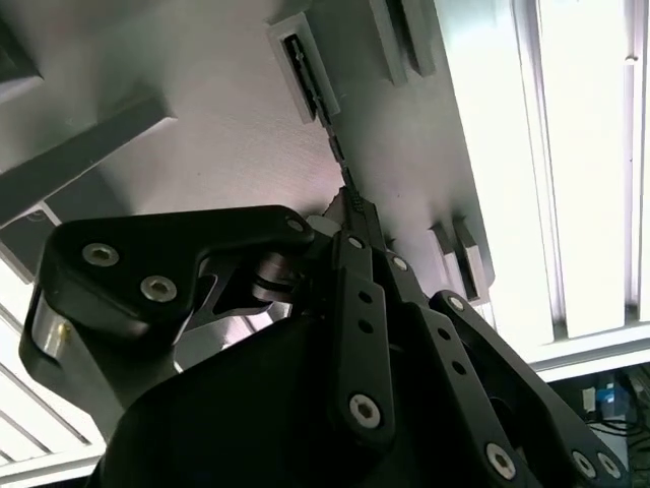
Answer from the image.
Prompt: how far away is the surface at <51, 407> from the camera in this shot
Tell me briefly.
Response: 0.297m or so.

Prompt: Need the farther of the surface at <310, 161> and the surface at <412, 62> from the camera. Tell me briefly.
Response: the surface at <310, 161>

Prompt: Depth to the surface at <582, 158>, please. Tell me briefly.
Response: Estimated at 0.183m.

